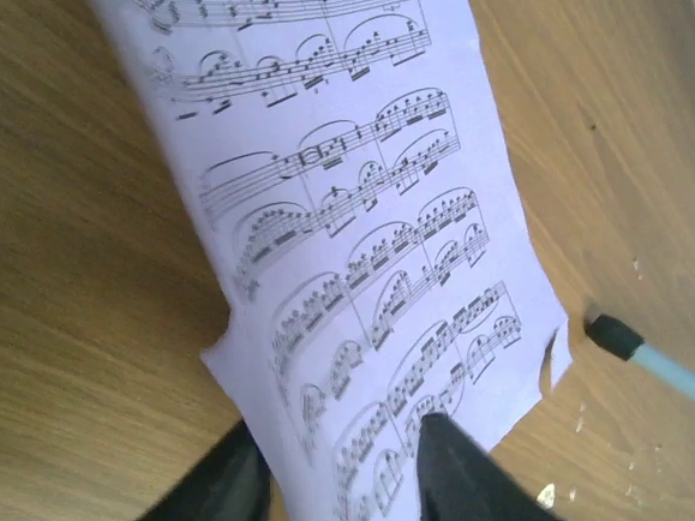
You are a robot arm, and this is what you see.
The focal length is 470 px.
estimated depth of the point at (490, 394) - 21.4 cm.
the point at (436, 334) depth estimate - 19.4 cm.
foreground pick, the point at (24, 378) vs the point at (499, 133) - The point at (24, 378).
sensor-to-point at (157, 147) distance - 13.0 cm.
